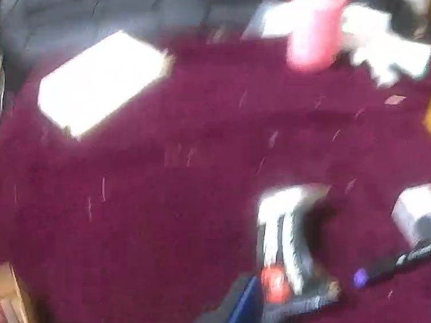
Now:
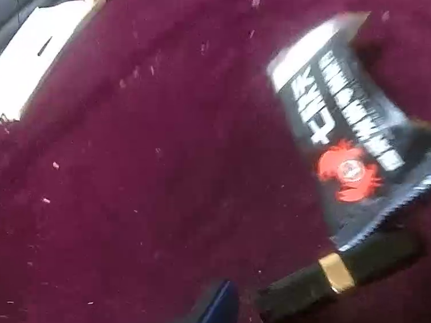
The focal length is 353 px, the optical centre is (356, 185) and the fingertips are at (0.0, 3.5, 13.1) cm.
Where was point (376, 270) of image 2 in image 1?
out of view
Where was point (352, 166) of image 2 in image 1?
[278, 281]
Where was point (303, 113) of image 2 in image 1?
[265, 240]
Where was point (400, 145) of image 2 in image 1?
[304, 280]
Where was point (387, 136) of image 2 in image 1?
[299, 274]
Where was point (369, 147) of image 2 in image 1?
[289, 276]
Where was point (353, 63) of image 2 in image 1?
[298, 225]
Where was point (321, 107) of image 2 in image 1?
[275, 242]
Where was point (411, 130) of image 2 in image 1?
[310, 276]
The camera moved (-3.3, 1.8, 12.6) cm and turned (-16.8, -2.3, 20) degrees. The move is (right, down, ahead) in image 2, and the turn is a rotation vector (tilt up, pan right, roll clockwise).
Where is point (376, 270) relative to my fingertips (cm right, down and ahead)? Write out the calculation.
Match in image 1: out of view, so can't triangulate
Depth by eye ≈ 14.8 cm
Right of the camera = (x - centre x) * depth / focal length = (376 - 356) * 14.8 / 353 = 0.8 cm
Down from the camera = (y - centre y) * depth / focal length = (270 - 185) * 14.8 / 353 = 3.6 cm
Offset = (right, down, depth) - fingertips = (0.8, 3.6, 14.8) - (0.0, 3.5, 13.1) = (0.8, 0.1, 1.7) cm
Is that point where the fingertips would close? no
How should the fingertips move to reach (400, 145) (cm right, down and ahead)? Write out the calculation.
Match in image 1: (304, 280)
Lens distortion: small
Without the rotation = (304, 280) rotated by (16.8, 2.3, -20) degrees = (337, 185)
Parallax in x = 337 - 400 = -63 px
Pixels from centre = 337 - 356 = -19 px
Depth = (focal length * move right - pixels from centre * move ahead) / parallax = (353 * (-3.3) - (-19) * 12.6) / (-63) = (-1164.9 - (-239.4)) / (-63) = -925.5 / (-63) = 14.7 cm
Right of the camera = (x - centre x) * depth / focal length = (400 - 356) * 14.7 / 353 = 1.8 cm
Down from the camera = (y - centre y) * depth / focal length = (145 - 185) * 14.7 / 353 = -1.7 cm
Offset = (right, down, depth) - fingertips = (1.8, -1.7, 14.7) - (0.0, 3.5, 13.1) = (1.8, -5.2, 1.6) cm
Is that point where the fingertips would close? no
